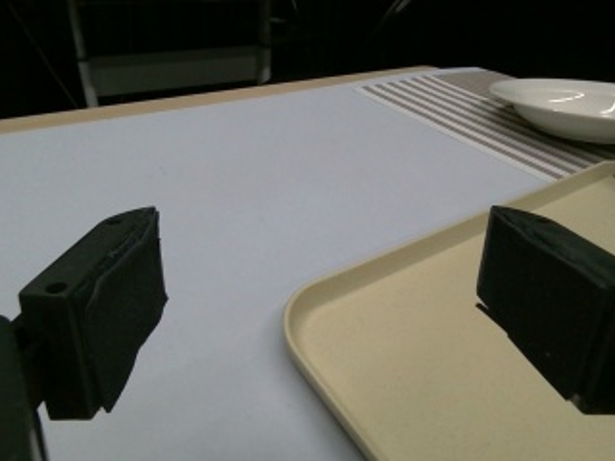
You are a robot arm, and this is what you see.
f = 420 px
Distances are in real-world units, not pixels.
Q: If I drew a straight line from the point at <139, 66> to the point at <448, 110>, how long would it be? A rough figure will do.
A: Close to 143 cm.
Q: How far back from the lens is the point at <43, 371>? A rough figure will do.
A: Somewhere near 7 cm.
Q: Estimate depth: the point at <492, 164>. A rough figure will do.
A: The camera is 39 cm from the point at <492, 164>.
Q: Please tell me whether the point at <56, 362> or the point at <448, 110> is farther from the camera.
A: The more distant is the point at <448, 110>.
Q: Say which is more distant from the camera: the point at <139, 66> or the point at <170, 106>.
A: That would be the point at <139, 66>.
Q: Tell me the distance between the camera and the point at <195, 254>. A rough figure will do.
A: The point at <195, 254> sits about 25 cm away.
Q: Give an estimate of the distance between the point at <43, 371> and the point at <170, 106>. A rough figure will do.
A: It's about 44 cm.
